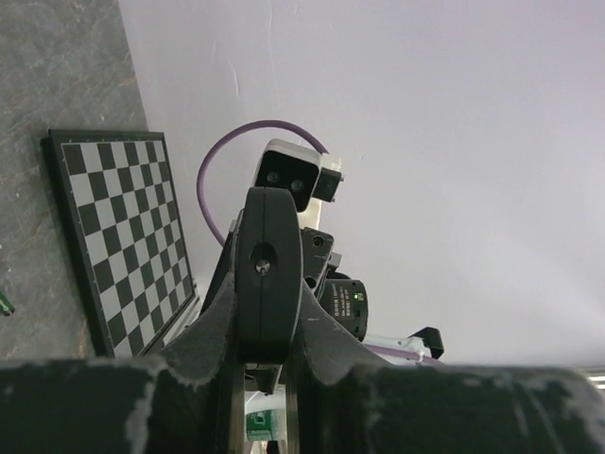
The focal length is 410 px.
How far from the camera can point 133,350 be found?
52.7 cm

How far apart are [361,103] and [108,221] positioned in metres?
0.463

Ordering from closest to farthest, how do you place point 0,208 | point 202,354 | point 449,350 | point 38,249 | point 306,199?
point 202,354 < point 306,199 < point 0,208 < point 38,249 < point 449,350

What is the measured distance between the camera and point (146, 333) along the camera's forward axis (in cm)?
56.9

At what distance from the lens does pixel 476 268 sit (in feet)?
2.633

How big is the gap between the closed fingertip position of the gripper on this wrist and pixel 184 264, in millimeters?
634

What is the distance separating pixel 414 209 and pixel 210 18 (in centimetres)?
49.5

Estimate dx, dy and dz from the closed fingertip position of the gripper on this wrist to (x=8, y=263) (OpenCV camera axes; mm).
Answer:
(-264, 15, 213)

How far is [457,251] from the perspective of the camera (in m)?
0.794

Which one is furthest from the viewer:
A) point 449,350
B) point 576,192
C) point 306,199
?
point 449,350

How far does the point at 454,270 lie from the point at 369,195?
22.2cm

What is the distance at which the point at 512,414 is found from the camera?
3.3cm

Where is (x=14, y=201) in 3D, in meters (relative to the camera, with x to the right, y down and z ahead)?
(-0.282, -0.025, 0.377)

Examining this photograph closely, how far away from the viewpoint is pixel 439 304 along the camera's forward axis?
2.708ft

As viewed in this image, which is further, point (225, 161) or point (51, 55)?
point (225, 161)

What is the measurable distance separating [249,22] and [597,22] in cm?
56.0

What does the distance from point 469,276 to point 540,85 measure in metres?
0.355

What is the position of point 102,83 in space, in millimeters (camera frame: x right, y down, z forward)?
(-290, -208, 569)

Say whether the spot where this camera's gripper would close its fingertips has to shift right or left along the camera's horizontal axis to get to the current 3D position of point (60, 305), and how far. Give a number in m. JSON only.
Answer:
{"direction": "left", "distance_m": 0.251}

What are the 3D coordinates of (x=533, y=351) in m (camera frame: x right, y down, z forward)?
(0.461, 0.249, 0.849)

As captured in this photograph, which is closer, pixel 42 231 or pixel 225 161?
pixel 42 231

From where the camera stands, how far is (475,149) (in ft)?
2.432

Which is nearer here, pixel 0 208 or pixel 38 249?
pixel 0 208

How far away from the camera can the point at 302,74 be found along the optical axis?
27.98 inches

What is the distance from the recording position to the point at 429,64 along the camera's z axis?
0.703m

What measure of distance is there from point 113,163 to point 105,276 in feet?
0.514

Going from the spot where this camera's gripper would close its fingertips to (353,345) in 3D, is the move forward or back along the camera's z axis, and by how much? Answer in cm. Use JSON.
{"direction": "back", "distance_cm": 6.5}
